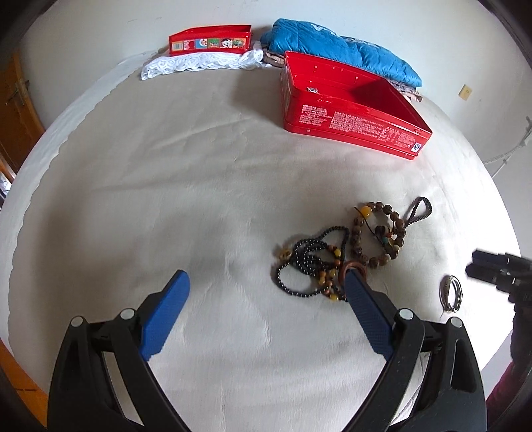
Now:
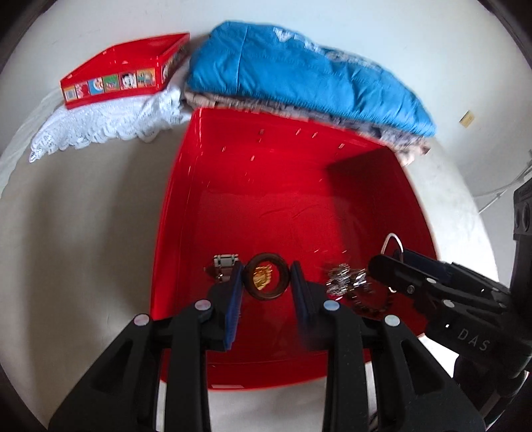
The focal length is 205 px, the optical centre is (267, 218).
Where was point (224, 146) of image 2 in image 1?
[296, 73]
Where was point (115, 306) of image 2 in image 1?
[247, 112]
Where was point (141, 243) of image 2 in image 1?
[261, 96]
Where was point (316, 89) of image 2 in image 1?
[340, 54]
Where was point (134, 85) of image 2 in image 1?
[230, 46]
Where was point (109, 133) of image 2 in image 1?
[222, 64]
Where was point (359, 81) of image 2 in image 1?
[364, 51]
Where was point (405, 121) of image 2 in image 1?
[396, 73]
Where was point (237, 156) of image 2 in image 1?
[303, 79]
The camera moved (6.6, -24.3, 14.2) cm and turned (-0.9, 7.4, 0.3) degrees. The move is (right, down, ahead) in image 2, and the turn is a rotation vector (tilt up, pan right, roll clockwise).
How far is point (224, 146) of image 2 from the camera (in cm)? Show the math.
Same point in image 1: (296, 73)
Lens distortion: too large to triangulate
Estimated depth ≈ 22.6 cm
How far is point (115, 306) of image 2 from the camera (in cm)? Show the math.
Same point in image 1: (247, 112)
Lens distortion: too large to triangulate
Estimated depth ≈ 13.0 cm
